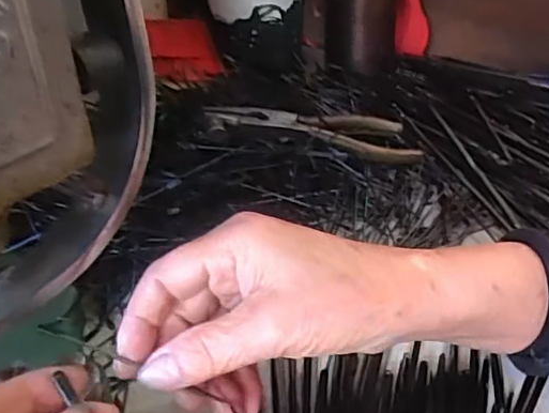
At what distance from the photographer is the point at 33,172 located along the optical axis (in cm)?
19.5

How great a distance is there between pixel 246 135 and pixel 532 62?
316 mm

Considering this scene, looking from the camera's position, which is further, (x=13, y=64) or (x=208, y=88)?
(x=208, y=88)

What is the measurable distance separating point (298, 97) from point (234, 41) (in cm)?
12.5

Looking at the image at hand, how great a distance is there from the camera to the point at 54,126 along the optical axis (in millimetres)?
195

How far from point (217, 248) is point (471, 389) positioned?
14.9cm

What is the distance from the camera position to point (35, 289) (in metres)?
0.24

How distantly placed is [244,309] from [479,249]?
0.11 metres

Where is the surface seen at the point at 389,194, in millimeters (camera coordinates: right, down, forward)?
(83, -9, 437)

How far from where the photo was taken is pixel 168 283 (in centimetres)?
25.9

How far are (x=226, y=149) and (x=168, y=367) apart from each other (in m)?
0.18

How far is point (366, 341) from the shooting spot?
0.24 m

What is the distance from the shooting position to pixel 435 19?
1.930 feet

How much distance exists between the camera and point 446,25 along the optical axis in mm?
585

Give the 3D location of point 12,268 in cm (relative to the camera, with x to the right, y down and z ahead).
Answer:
(-9.8, 2.3, 24.8)

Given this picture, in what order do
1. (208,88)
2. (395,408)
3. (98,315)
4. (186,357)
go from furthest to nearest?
(208,88) → (98,315) → (395,408) → (186,357)

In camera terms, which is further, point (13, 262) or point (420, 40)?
point (420, 40)

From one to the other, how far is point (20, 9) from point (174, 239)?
20.3 centimetres

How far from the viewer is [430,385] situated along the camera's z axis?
30.5 cm

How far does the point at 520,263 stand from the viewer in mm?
262

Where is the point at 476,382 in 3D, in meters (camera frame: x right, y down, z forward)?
(0.103, 0.090, 0.306)

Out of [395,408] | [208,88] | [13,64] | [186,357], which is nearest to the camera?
[13,64]

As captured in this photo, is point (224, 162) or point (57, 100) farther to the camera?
point (224, 162)
